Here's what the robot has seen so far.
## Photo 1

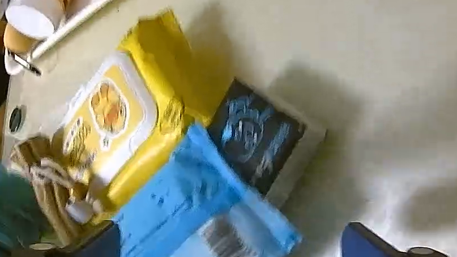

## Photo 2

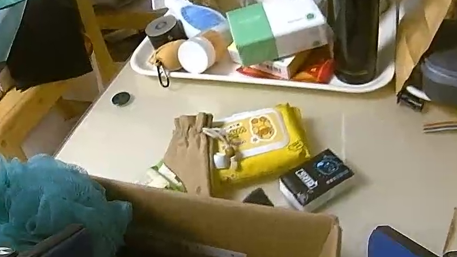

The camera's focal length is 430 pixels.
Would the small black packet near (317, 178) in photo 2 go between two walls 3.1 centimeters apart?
no

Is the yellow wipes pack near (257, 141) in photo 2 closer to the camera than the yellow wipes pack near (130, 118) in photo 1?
no

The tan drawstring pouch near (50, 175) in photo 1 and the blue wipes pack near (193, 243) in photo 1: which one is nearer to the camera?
the blue wipes pack

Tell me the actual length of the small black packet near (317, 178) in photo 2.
roughly 7.8 centimeters

